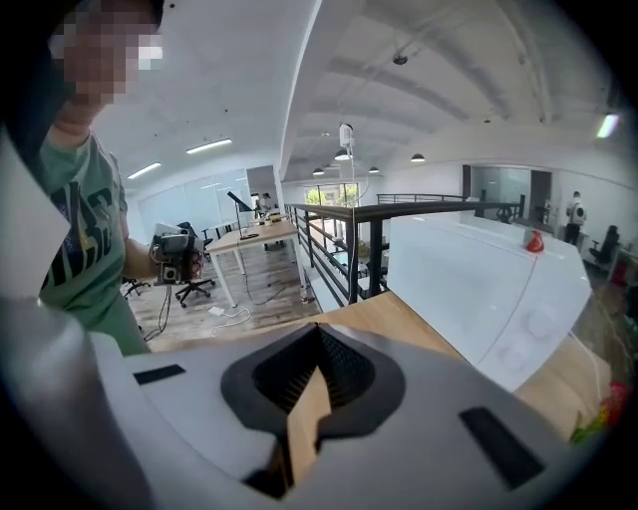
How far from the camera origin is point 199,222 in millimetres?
4223

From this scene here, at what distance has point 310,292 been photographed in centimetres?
183.8

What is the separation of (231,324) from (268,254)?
202.3cm

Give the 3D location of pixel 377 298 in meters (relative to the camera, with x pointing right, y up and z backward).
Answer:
(0.195, -0.160, -0.479)

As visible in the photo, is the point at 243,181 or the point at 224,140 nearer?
the point at 224,140

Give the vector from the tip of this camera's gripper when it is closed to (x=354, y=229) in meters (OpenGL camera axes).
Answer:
(0.182, 0.163, -0.636)

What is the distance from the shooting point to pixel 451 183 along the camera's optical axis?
4.426 m

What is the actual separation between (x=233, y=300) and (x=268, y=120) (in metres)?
4.832

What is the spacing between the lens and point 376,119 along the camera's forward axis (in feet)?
12.111

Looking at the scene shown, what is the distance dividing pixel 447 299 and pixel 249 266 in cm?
298.0

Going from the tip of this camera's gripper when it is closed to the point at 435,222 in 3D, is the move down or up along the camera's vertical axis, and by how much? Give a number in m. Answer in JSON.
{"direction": "up", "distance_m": 0.120}

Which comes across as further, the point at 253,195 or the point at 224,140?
the point at 253,195

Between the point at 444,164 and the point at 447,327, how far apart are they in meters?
7.192

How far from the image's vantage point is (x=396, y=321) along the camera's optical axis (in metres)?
0.374

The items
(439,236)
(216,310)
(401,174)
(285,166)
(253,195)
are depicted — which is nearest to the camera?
(439,236)

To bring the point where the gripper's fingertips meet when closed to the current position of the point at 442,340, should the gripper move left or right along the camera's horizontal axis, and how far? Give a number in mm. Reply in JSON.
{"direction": "right", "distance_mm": 310}

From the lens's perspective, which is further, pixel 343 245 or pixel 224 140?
pixel 224 140

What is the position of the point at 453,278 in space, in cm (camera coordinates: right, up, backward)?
(27.9, -5.7, -25.1)

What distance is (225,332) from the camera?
127.2cm

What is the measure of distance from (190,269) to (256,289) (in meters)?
1.903

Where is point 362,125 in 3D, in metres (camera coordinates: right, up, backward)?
(1.439, 4.268, -4.084)

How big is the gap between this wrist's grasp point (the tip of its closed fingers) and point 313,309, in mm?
1545

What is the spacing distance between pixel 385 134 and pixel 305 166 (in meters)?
3.702

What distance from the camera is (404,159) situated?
6.099 metres

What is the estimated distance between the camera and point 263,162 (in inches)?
168.59

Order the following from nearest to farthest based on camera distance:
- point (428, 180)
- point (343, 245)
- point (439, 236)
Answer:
point (439, 236)
point (343, 245)
point (428, 180)

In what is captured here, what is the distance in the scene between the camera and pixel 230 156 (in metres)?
3.898
